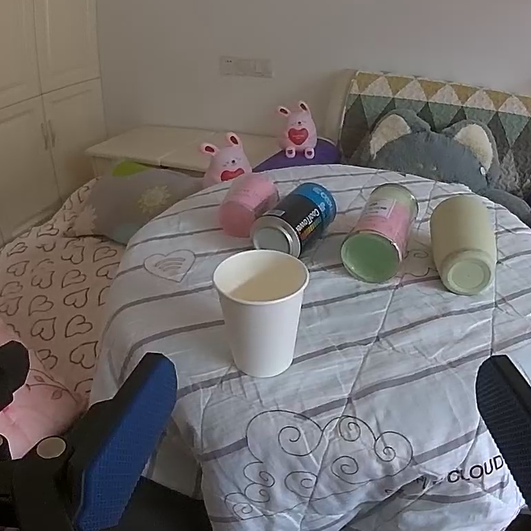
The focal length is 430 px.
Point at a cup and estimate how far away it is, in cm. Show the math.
Pixel: (260, 285)
Endpoints: (242, 371), (266, 250)
Apparent span = sqrt((266 - 242)^2 + (371 - 250)^2) = 123 px
Real span: about 10.4 cm
Distance from the camera = focal length * real span / apparent span = 430 * 10.4 / 123 = 36.4 cm
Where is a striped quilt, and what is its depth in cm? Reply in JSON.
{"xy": [356, 467], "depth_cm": 29.6}
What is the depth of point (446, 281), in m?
0.446
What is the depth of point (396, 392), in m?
0.330
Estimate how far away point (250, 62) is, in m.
1.632
